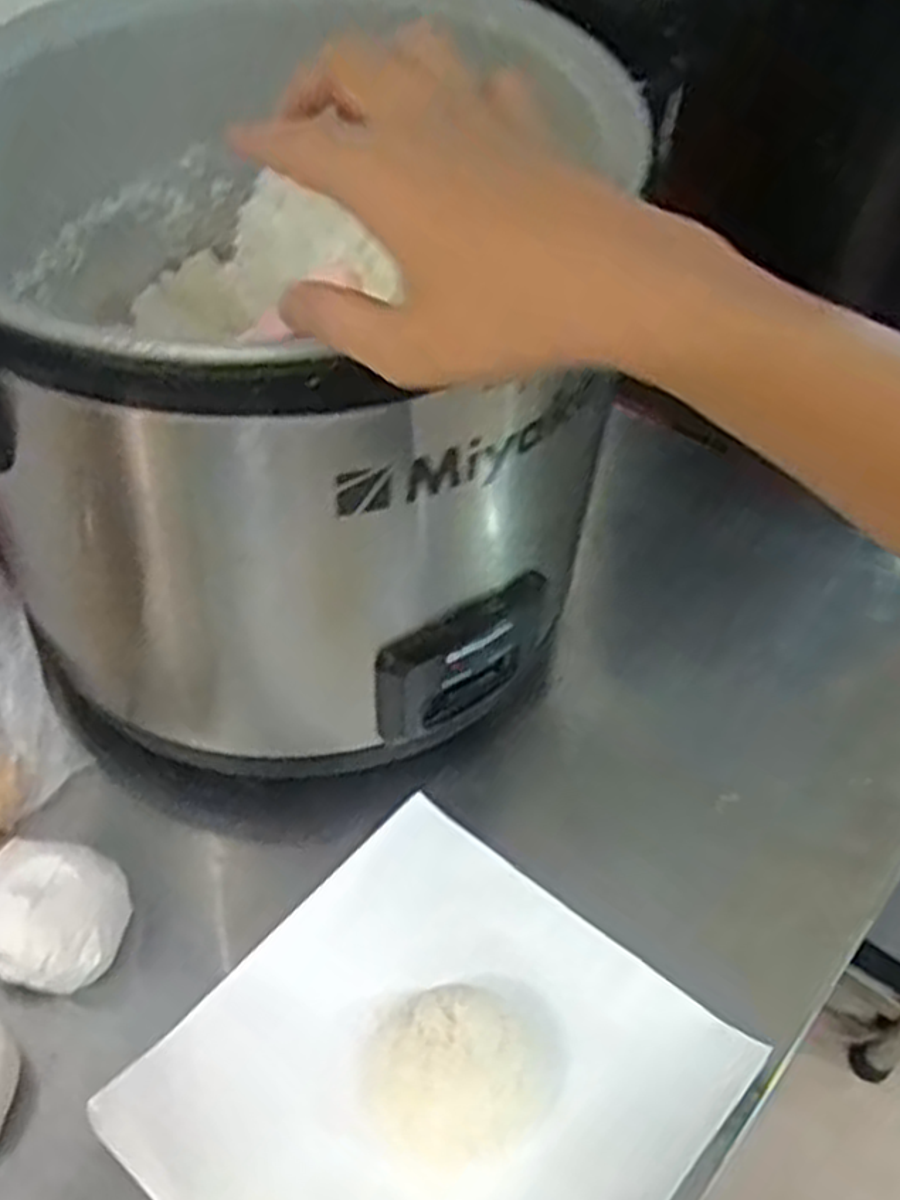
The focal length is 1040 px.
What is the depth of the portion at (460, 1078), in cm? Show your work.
Edges: (360, 1077), (558, 1077)
Physical size ≈ 10.4 cm
Size in pixels = 558 - 360 = 198 px
Depth = focal length × physical size / size in pixels = 1040 × 10.4 / 198 = 54.6 cm
